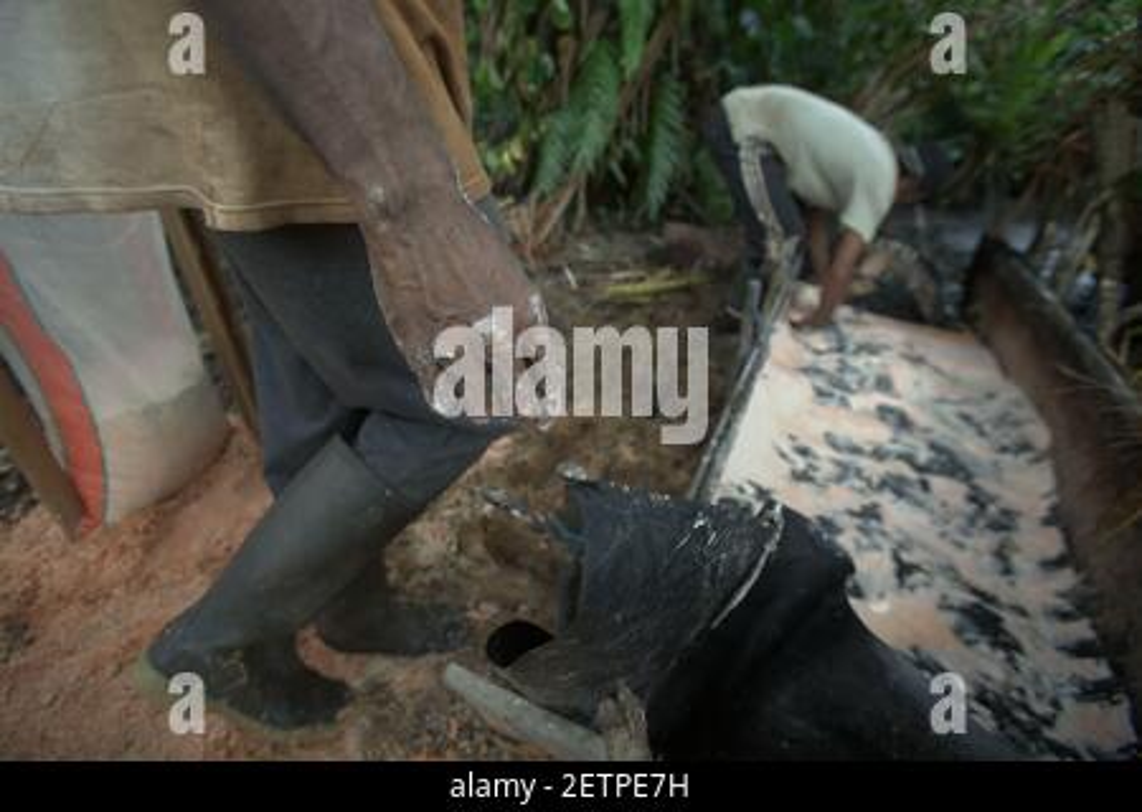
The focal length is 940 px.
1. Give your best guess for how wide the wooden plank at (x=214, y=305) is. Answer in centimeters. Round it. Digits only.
6
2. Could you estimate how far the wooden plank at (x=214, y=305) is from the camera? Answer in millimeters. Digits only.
1732
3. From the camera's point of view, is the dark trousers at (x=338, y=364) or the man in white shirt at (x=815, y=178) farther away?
man in white shirt
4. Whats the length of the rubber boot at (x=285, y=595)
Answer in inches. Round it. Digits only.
14
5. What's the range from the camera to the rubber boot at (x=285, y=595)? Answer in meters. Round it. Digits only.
1.23
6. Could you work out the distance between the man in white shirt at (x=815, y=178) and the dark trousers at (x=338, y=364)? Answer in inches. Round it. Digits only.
85
